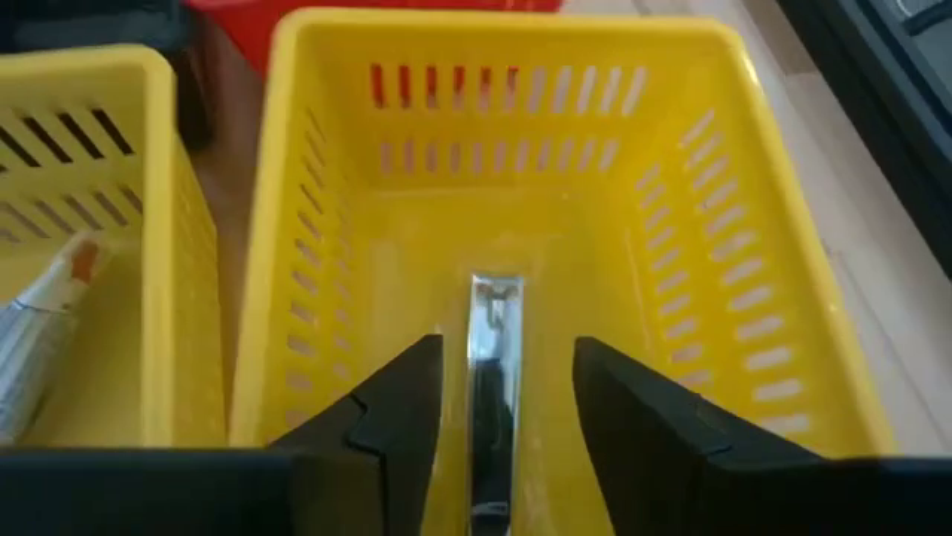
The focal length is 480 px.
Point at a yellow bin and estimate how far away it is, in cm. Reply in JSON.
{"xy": [543, 148], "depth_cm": 14.5}
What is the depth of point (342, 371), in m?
0.124
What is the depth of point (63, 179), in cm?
11.8
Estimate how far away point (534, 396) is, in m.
0.137
